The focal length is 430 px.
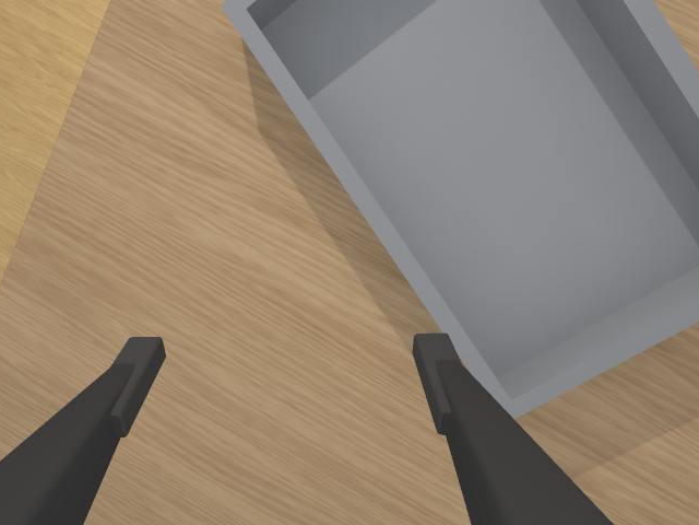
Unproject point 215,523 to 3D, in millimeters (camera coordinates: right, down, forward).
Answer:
(-75, 144, 231)

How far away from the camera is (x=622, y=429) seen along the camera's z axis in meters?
0.21

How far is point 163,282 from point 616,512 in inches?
9.73

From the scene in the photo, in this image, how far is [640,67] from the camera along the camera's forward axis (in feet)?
0.57

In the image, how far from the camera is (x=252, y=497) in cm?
22.7

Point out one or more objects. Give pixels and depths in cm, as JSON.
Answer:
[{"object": "tray", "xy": [529, 172], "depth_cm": 19.3}]

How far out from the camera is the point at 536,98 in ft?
0.62

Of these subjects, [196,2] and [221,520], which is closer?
[196,2]

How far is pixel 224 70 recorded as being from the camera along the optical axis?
19.7 centimetres

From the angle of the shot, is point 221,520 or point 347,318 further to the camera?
point 221,520

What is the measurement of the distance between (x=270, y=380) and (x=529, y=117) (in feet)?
0.56

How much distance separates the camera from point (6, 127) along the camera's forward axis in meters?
1.13

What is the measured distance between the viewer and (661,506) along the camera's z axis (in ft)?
0.70

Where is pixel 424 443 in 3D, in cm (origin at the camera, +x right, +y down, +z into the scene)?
(3.6, 9.0, 21.7)

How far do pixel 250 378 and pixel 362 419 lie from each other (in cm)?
6.0

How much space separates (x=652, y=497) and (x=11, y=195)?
58.94 inches

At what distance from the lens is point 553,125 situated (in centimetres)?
19.0
